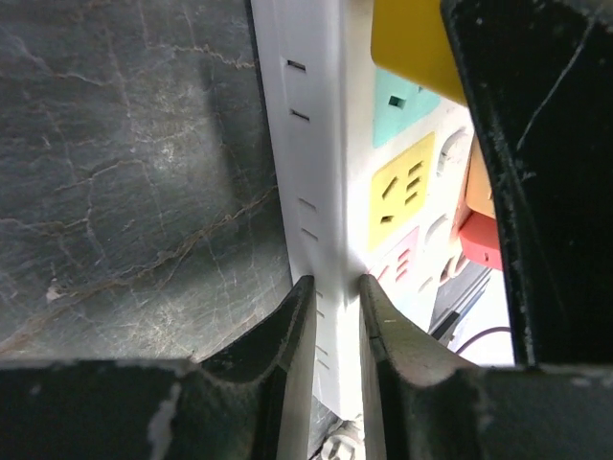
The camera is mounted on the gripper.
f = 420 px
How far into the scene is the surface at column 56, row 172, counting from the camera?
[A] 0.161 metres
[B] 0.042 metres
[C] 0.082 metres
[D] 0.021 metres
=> [C]
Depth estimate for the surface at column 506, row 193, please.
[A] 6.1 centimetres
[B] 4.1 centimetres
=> [A]
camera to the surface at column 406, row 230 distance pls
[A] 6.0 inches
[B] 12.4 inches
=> [A]
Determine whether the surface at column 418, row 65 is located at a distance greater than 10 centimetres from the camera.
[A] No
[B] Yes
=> [A]
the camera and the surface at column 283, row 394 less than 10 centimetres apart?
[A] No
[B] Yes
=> [B]
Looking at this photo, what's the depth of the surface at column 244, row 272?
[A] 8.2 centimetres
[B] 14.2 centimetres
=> [B]
